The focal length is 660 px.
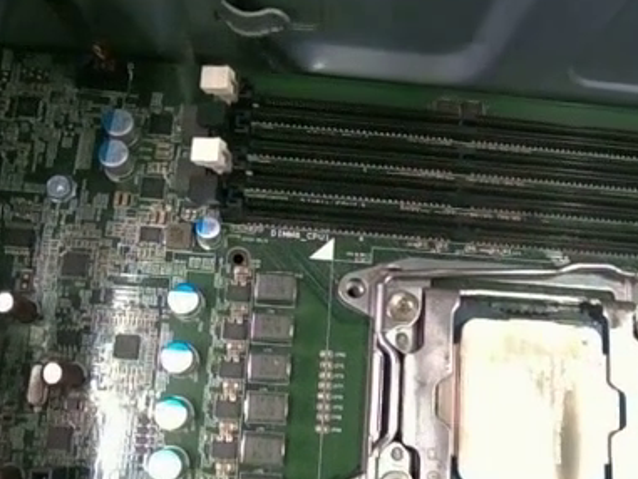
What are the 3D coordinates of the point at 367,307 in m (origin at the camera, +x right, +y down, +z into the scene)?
(0.013, 0.019, 0.181)

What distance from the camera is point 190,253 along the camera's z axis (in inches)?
7.23

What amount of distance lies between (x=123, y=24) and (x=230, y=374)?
0.099 metres

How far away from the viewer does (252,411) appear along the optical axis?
0.547 feet

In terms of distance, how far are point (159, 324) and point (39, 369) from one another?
0.105 ft

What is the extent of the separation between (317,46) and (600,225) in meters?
0.097

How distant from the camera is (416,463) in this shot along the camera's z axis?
0.548 ft

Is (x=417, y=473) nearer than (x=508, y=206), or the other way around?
(x=417, y=473)

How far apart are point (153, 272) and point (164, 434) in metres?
0.044

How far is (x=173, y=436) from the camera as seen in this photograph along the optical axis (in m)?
0.170

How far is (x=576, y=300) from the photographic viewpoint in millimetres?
180

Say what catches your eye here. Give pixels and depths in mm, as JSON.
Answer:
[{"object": "cpu", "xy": [535, 401], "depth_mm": 170}, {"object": "green motherboard", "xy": [106, 303], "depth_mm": 179}]

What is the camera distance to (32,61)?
197 mm

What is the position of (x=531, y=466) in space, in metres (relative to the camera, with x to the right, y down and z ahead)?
(0.055, 0.059, 0.166)

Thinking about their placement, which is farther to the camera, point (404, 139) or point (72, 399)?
point (404, 139)

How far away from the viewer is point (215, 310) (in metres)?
0.180

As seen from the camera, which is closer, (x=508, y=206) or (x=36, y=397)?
(x=36, y=397)

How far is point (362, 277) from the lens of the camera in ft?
0.602
